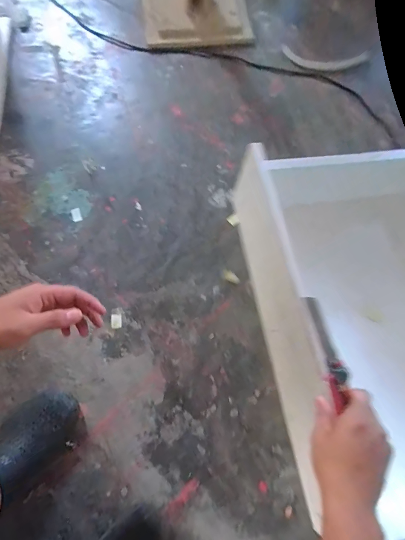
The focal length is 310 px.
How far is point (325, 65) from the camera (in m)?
0.896
